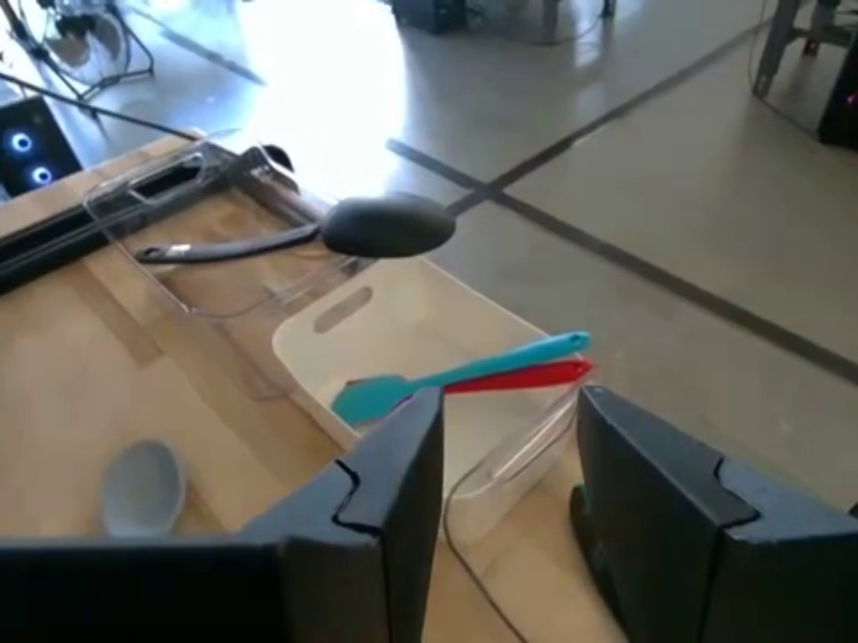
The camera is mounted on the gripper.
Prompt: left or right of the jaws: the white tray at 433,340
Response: left

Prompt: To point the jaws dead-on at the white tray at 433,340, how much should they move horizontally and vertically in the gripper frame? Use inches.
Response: left 1.6 inches and down 5.4 inches

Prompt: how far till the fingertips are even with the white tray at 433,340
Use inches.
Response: 14.3 inches

